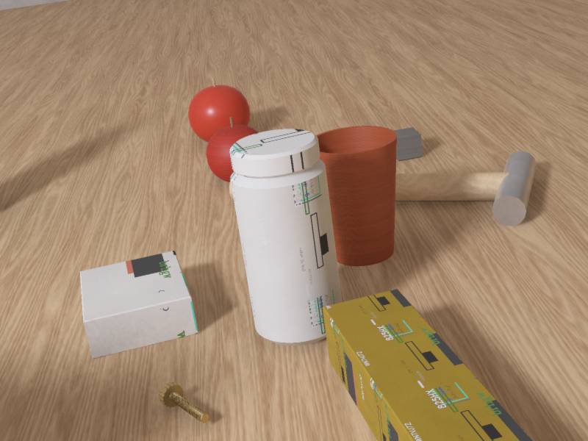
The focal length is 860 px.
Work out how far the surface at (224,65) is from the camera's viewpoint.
About 57.5 inches.
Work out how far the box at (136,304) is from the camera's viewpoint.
About 23.0 inches.
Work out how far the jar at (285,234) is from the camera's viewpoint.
About 20.8 inches.
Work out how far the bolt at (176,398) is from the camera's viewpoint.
About 20.0 inches.
